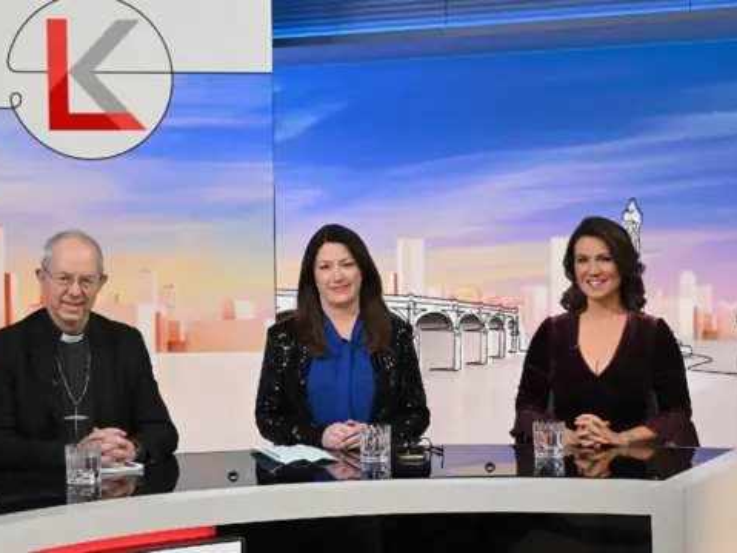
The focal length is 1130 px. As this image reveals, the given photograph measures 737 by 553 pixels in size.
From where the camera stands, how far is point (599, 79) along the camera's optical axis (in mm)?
5175

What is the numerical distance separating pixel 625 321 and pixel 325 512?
124 centimetres

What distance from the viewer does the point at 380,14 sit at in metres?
5.01

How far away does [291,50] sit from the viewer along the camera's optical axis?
16.9ft

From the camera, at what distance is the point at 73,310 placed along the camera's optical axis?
3.08m

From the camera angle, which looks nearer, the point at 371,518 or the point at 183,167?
the point at 371,518

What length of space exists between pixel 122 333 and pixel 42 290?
14.7 inches

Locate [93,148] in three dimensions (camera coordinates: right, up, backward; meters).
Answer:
(-0.90, 0.42, -3.67)

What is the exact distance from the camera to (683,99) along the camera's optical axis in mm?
5091

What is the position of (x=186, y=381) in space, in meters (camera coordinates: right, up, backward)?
(-0.64, -0.37, -3.96)

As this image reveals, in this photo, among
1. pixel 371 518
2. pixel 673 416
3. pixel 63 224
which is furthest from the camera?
pixel 63 224

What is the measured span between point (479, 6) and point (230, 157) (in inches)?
65.9

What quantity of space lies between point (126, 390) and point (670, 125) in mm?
3004

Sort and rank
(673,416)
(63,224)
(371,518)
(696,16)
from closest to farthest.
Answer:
(371,518) < (673,416) < (63,224) < (696,16)

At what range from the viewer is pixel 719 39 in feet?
16.5

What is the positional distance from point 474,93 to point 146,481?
329 centimetres

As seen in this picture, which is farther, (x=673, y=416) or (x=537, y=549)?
(x=673, y=416)

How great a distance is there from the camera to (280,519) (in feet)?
7.77

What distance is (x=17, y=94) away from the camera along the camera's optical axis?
360cm

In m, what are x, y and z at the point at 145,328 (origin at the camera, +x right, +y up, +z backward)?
(-0.76, -0.18, -3.82)

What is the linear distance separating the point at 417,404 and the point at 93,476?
1101 mm

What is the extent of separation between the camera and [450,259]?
5352 mm

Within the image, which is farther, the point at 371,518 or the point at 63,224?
the point at 63,224
